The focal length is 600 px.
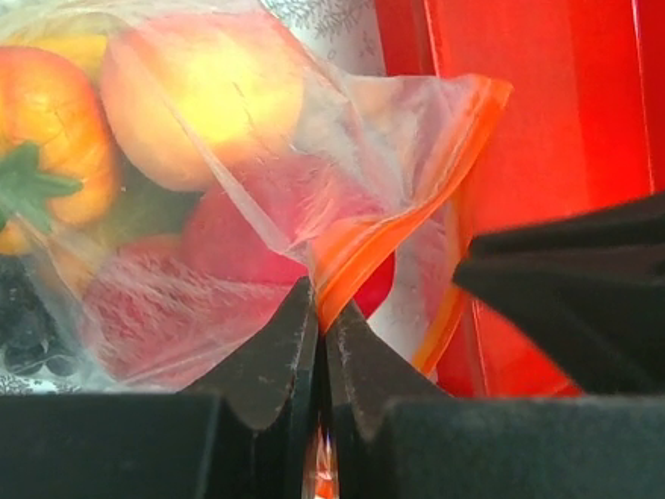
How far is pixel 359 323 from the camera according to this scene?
0.360 ft

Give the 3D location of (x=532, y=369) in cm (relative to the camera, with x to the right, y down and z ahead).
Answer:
(15.6, 9.3, 46.9)

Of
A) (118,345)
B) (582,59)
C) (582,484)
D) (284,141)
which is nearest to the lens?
(582,484)

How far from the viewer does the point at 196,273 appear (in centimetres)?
22.4

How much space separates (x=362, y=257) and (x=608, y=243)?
118 millimetres

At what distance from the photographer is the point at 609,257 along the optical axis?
19.3 centimetres

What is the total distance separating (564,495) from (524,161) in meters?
0.445

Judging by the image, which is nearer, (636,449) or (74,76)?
(636,449)

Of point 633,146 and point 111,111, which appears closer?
point 111,111

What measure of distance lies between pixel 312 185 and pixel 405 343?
9.28 inches

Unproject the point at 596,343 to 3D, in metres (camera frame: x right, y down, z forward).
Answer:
(0.091, 0.032, 0.206)

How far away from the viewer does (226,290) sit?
0.216 metres

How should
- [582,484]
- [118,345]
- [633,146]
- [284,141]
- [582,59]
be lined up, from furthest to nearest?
1. [633,146]
2. [582,59]
3. [118,345]
4. [284,141]
5. [582,484]

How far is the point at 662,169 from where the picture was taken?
1.660 feet

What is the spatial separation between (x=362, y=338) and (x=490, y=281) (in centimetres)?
13.2

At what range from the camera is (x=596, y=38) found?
469 mm

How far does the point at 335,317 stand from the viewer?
0.115 m

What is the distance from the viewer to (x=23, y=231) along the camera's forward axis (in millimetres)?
230

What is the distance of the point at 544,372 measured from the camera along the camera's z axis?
474 millimetres

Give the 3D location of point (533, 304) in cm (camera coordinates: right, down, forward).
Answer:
(7.3, 2.0, 21.6)

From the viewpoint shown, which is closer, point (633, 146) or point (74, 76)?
point (74, 76)

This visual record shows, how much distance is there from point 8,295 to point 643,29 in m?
0.506

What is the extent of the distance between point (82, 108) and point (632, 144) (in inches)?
17.84
